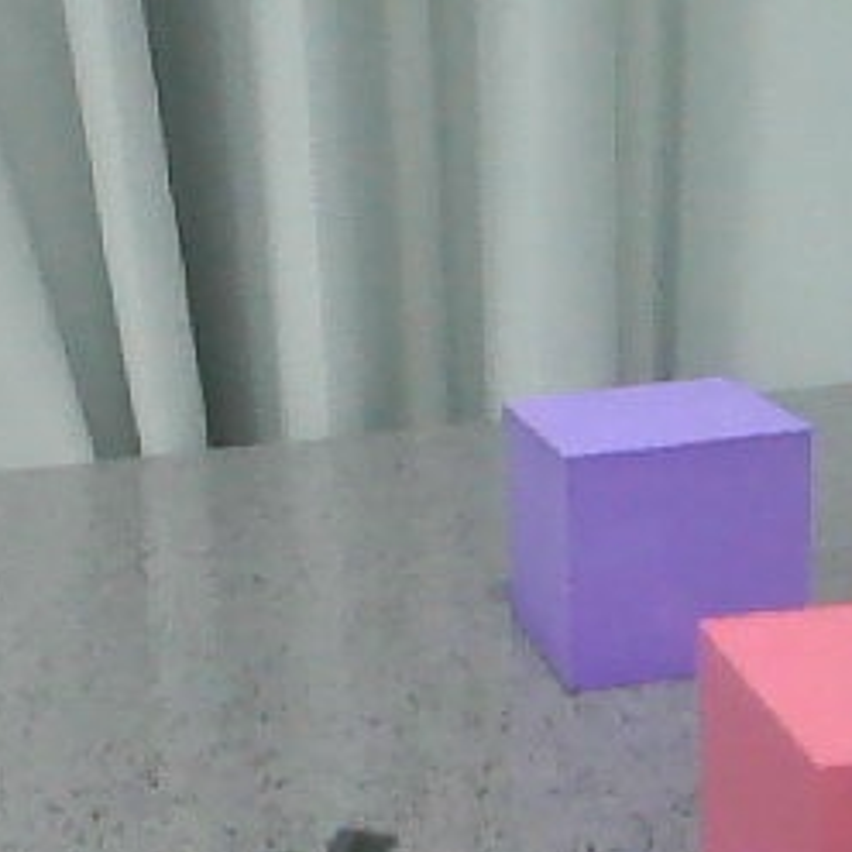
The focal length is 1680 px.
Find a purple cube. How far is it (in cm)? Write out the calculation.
Pixel: (657, 499)
Endpoints: (508, 537), (807, 530)
Size in the image = √((807 − 508)² + (537 − 530)²) = 299 px
Actual size ≈ 7.7 cm
Distance = focal length × actual size / size in the image = 1680 × 7.7 / 299 = 43.3 cm
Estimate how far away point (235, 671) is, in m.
0.441
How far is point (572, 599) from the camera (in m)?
0.403
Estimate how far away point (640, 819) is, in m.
0.347
